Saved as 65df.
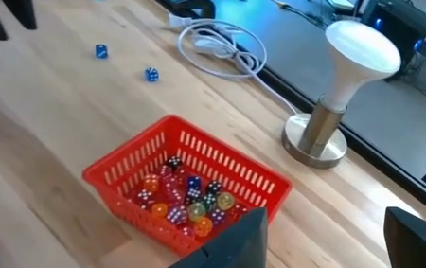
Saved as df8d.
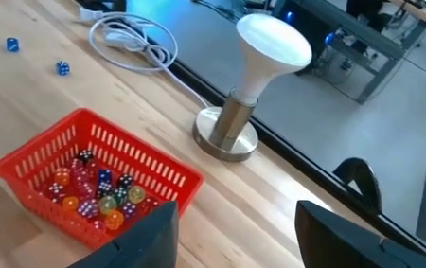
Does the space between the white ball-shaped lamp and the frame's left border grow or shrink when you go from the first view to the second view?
Shrink
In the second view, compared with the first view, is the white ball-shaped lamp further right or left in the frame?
Left
